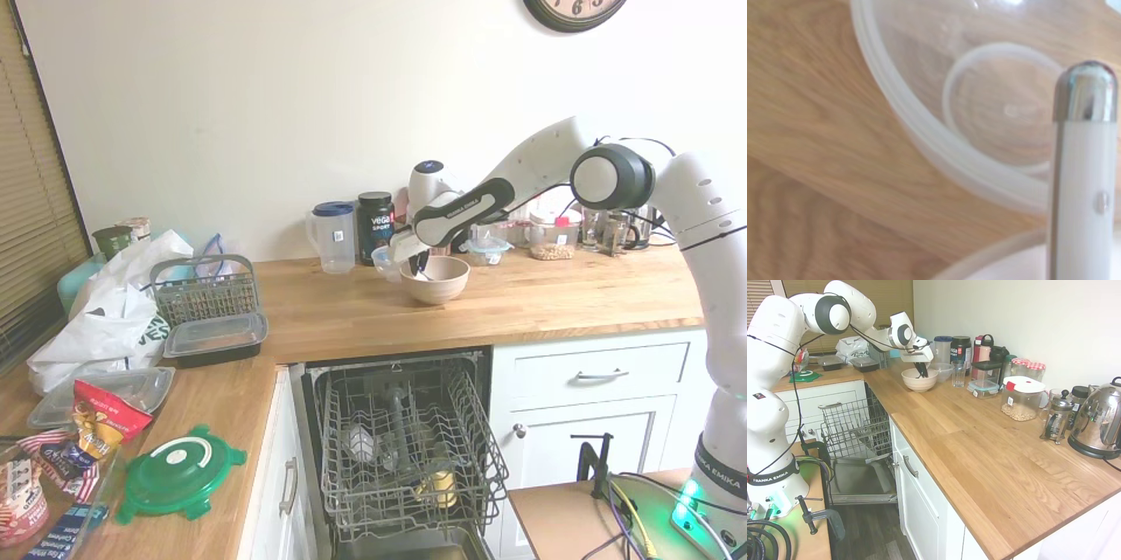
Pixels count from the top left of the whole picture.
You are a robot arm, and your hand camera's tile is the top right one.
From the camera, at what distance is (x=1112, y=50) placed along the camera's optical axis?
29.1 cm

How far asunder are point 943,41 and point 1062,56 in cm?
7.6

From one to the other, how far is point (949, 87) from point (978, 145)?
0.131ft

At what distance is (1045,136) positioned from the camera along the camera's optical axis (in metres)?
0.258

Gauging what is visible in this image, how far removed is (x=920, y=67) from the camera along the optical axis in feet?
0.872

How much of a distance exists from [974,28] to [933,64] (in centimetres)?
3.9

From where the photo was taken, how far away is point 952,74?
10.51 inches

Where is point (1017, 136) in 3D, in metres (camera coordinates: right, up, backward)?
(0.048, 0.002, -0.255)

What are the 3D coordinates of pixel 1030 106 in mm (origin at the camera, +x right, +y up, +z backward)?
(57, 20, -265)

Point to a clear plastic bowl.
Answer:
[921,118]

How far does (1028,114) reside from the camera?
263 mm

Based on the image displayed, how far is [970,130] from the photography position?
0.253m

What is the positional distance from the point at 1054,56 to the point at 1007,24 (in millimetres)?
36

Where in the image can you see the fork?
(1080,194)

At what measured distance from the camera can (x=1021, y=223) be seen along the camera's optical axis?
23.5 cm

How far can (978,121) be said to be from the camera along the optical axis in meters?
0.256
